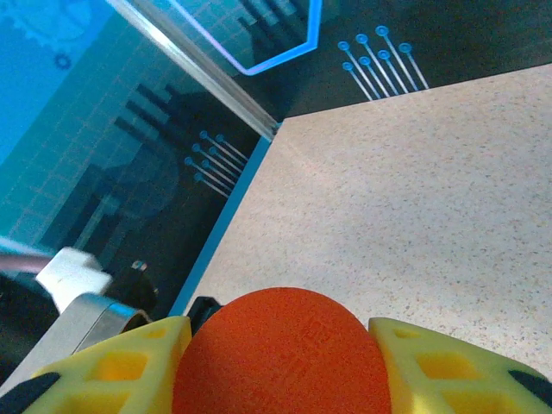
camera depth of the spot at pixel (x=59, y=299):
0.122 meters
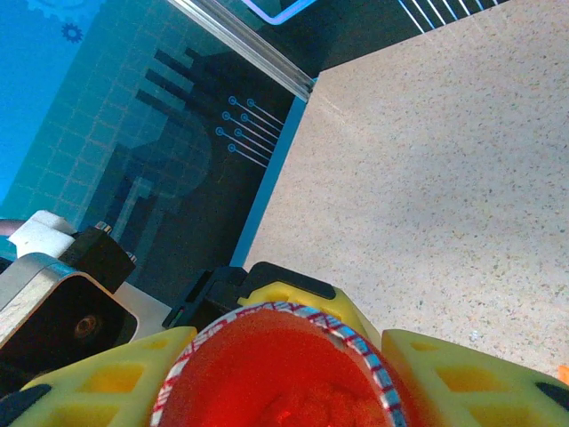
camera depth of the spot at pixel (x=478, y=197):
0.379 meters
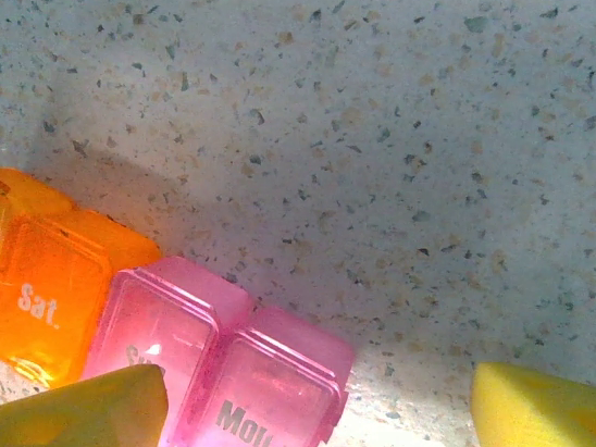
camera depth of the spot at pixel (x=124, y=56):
0.114 meters
